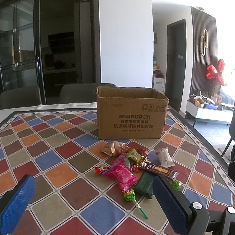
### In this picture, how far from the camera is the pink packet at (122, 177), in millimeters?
290

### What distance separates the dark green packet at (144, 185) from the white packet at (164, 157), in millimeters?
112

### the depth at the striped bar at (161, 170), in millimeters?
328

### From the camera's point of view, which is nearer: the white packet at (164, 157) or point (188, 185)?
point (188, 185)

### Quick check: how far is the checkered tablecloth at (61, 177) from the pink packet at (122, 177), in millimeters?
151

